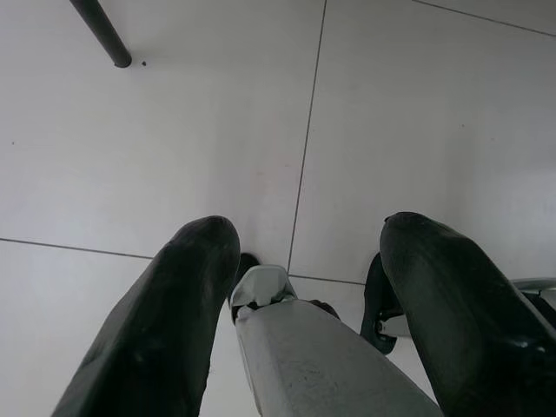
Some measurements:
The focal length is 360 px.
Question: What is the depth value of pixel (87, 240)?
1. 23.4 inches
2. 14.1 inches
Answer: 1. 23.4 inches

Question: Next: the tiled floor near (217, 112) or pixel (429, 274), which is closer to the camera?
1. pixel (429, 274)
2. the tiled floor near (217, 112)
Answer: 1. pixel (429, 274)

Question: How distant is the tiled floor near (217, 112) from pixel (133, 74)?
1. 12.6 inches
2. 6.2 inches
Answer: 2. 6.2 inches

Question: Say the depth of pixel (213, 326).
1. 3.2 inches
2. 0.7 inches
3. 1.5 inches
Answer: 1. 3.2 inches

